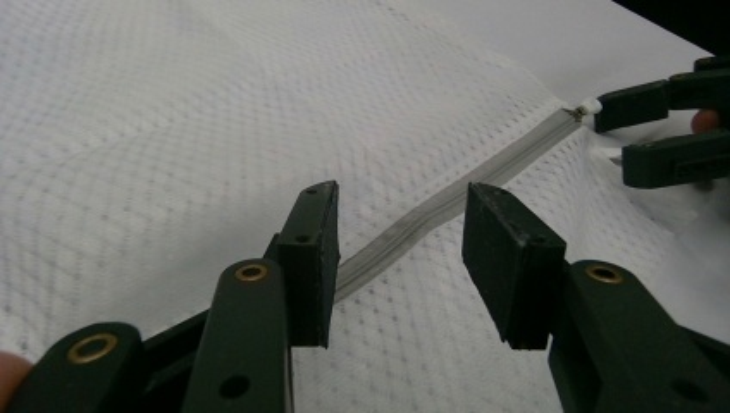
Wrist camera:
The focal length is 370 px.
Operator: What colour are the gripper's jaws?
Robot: Black or very dark
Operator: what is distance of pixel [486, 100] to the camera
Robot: It's roughly 0.237 m from the lens.
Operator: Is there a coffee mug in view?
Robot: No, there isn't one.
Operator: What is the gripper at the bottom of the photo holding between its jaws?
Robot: Nothing is clamped between its jaws, which are open over the fabric.
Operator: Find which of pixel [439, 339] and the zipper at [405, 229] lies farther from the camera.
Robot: The zipper at [405, 229] is more distant.
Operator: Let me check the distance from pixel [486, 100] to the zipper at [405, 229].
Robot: Somewhere around 0.120 m.
